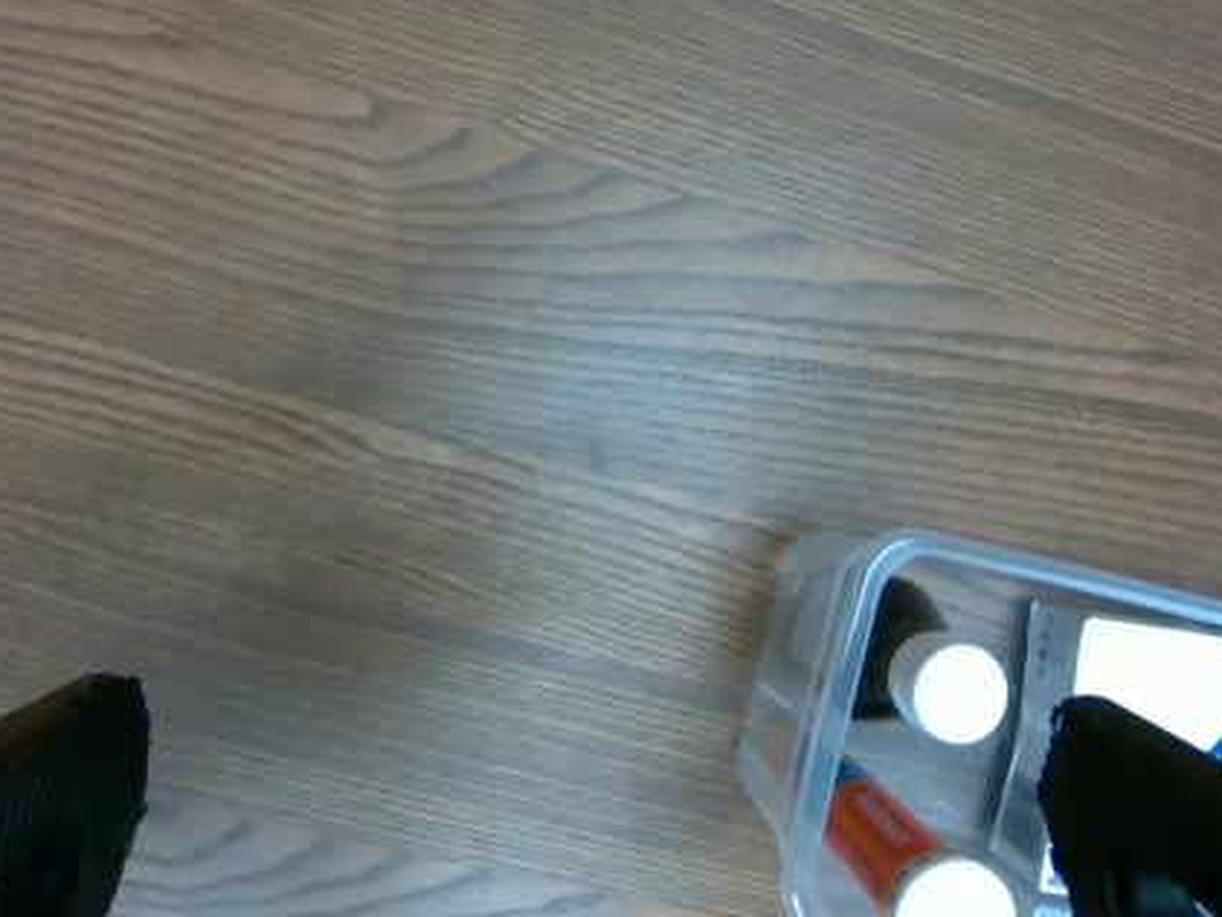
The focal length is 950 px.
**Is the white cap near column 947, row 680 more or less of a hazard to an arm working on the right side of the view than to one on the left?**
more

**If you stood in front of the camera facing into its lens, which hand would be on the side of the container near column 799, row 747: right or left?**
left

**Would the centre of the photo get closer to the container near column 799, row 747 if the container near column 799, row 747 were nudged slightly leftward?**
yes

